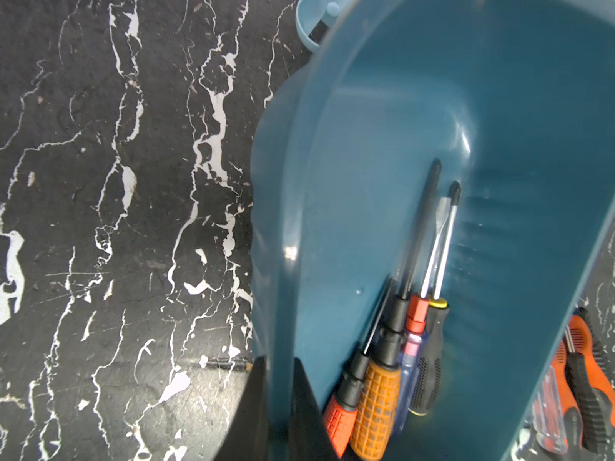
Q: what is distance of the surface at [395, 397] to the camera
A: 18.0 cm from the camera.
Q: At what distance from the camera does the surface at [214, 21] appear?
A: 17.4 cm, roughly.
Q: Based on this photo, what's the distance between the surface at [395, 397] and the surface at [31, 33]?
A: 31.7 cm or so.
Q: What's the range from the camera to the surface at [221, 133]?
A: It's about 17.6 cm away.
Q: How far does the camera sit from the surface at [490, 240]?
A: Estimated at 17.8 cm.
